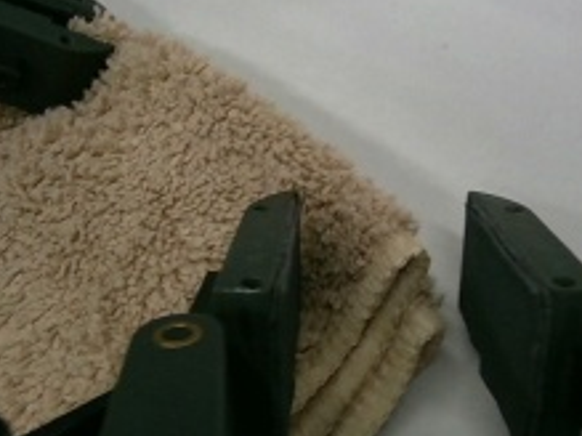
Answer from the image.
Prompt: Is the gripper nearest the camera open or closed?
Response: Open

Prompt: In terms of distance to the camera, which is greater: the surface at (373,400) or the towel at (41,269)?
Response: towel at (41,269)

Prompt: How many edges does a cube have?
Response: Twelve edges

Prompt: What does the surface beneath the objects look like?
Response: Plain, whitish and smooth

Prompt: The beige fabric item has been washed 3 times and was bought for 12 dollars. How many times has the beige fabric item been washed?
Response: It has been washed 3 times.

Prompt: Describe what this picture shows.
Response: A folded, fluffy beige towel lies on a white surface, with the dark jaws of a gripper around its near corner and another dark gripper-like part at the upper left.

